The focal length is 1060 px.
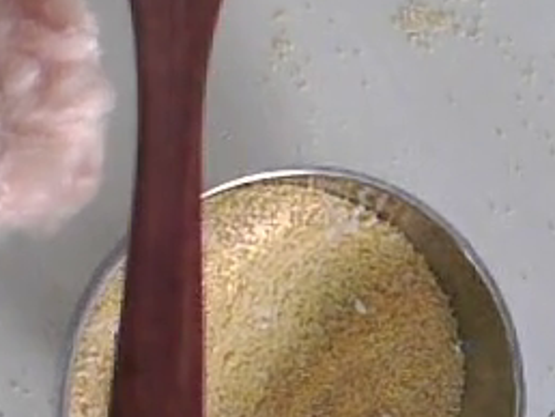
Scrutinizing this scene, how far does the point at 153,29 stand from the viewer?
12.1 cm

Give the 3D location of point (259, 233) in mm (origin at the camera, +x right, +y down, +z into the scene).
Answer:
(-5, 7, 313)

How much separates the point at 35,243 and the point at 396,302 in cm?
11.9

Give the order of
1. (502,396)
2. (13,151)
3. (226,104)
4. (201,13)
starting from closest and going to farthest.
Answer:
1. (201,13)
2. (13,151)
3. (502,396)
4. (226,104)

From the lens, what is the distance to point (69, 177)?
186 mm

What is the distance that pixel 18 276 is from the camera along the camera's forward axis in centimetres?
34.4

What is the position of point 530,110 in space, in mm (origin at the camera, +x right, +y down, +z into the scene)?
(91, -36, 403)

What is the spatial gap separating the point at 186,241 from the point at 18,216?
8.1 centimetres

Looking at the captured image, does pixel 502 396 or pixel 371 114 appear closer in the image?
pixel 502 396

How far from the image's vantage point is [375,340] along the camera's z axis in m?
0.34

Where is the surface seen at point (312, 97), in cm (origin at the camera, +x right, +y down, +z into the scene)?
(1.2, -3.9, 37.7)

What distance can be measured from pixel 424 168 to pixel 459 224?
0.02 m

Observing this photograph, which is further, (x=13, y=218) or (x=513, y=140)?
(x=513, y=140)

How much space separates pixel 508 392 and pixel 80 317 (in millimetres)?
130

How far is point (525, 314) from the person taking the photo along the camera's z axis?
400 mm

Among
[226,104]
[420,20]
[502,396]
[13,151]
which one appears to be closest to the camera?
[13,151]

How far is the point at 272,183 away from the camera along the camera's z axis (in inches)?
12.34

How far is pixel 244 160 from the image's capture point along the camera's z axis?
1.207 ft

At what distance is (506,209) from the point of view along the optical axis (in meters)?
0.40

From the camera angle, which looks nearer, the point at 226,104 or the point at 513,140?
the point at 226,104

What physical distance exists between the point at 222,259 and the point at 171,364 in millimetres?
201

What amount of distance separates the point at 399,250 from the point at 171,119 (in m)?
0.23

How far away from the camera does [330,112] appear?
1.243 ft
